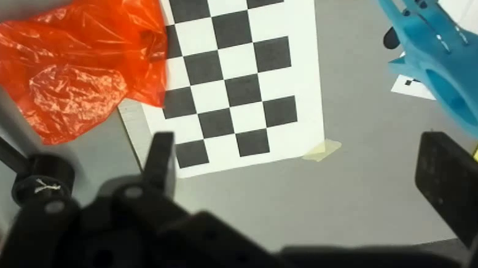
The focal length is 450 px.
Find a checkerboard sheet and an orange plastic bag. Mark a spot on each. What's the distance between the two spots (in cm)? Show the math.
Checkerboard sheet: pixel (236, 69), depth ≈ 52.2 cm
Orange plastic bag: pixel (83, 57), depth ≈ 48.1 cm
Gap in the image plane ≈ 16.5 cm
Depth gap = 52.2 − 48.1 = 4.1 cm
Total distance = √(gap in the image plane² + depth gap²) = √(16.5² + 4.1²) = 17.0 cm
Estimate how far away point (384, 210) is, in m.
0.655
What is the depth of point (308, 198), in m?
0.635
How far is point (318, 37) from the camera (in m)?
0.507
